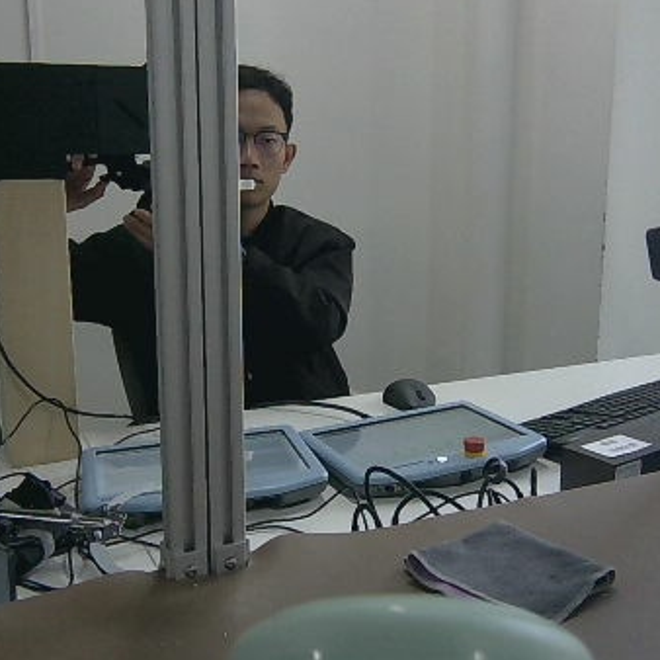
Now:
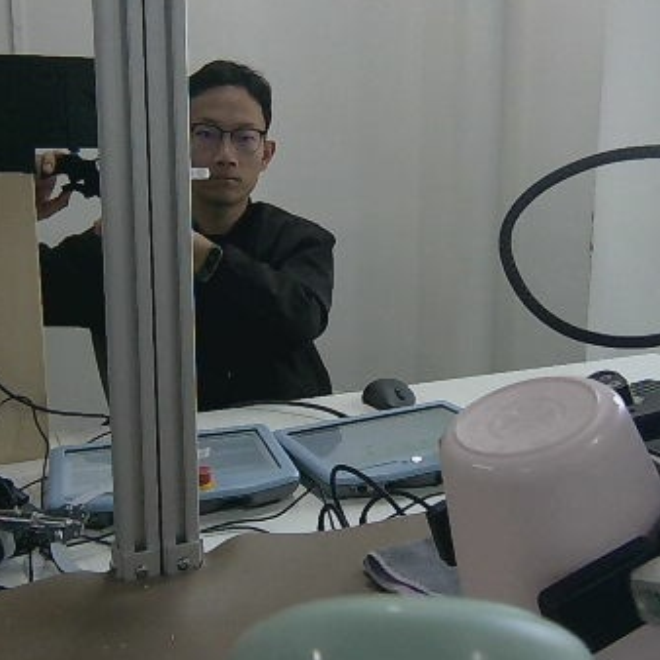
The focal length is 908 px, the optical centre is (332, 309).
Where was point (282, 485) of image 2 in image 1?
[312, 485]
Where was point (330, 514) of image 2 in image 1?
[364, 514]
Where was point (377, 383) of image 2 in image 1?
[398, 384]
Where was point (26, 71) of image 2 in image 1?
[57, 79]
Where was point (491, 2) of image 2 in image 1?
[503, 4]
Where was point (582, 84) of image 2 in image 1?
[595, 86]
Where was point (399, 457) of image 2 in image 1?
[424, 458]
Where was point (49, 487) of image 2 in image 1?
[83, 487]
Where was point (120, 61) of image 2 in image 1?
[171, 76]
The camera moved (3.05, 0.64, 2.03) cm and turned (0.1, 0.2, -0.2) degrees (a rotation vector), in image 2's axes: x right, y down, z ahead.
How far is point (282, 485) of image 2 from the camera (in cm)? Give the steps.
In image 1: (312, 485)
Lens distortion: small
Without the rotation = (312, 485) rotated by (-0.1, -0.2, 0.2) degrees = (308, 487)
Parallax in x = 308 - 282 = 26 px
Pixels from centre = 308 - 332 = -24 px
Depth = (focal length * move right - pixels from centre * move ahead) / parallax = (908 * 3.05 - (-24) * 2.03) / 26 = (2769.4 - (-48.72)) / 26 = 2818.12 / 26 = 108.4 cm
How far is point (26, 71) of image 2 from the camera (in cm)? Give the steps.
In image 1: (57, 79)
Lens distortion: small
Without the rotation = (57, 79) rotated by (-0.1, -0.2, 0.2) degrees = (54, 79)
Parallax in x = 54 - 26 = 28 px
Pixels from centre = 54 - 332 = -278 px
Depth = (focal length * move right - pixels from centre * move ahead) / parallax = (908 * 3.05 - (-278) * 2.03) / 28 = (2769.4 - (-564.34)) / 28 = 3333.74 / 28 = 119.1 cm
